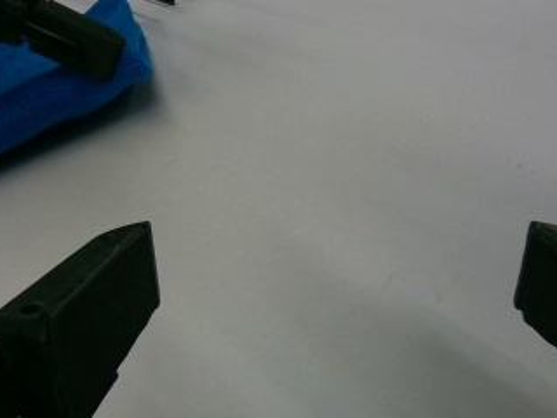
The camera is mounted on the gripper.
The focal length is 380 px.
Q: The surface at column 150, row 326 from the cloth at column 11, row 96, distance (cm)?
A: It's about 15.7 cm.
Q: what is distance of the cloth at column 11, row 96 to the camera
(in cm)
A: The cloth at column 11, row 96 sits about 21.4 cm away.
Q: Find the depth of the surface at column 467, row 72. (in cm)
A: That's 20.4 cm.
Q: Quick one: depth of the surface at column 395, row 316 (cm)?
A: Roughly 13.2 cm.
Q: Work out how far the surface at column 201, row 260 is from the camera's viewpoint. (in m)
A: Looks like 0.165 m.
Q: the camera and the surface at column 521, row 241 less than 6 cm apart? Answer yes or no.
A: No
